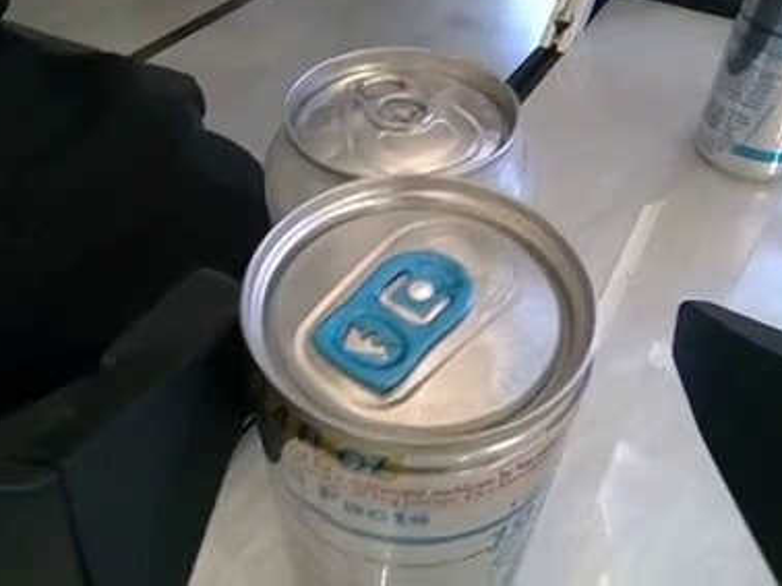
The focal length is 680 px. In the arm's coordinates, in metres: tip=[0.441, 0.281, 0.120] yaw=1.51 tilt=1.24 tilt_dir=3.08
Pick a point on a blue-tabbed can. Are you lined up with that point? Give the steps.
Blue-tabbed can: at (418, 384)
Going straight down, the gripper lands at: (472, 329)
Offset right in the picture ≈ -0.010 m
Offset up in the picture ≈ -0.021 m
Picture right, in the arm's axes = (cos(yaw), sin(yaw)) = (cos(1.51), sin(1.51)) = (0.061, 0.998)
Picture up, in the arm's axes = (-sin(yaw), cos(yaw)) = (-0.998, 0.061)
Move = offset right · picture right + offset up · picture up = -0.010 · (0.061, 0.998) + (-0.021) · (-0.998, 0.061) = (0.020, -0.011) m
Goal = tip + move = (0.441, 0.281) + (0.020, -0.011) = (0.461, 0.270) m
Distance to move = √(0.020² + (-0.011)²) = 0.023 m
Lined up (within 0.02 m)? 0.023 ≥ 0.02, so no
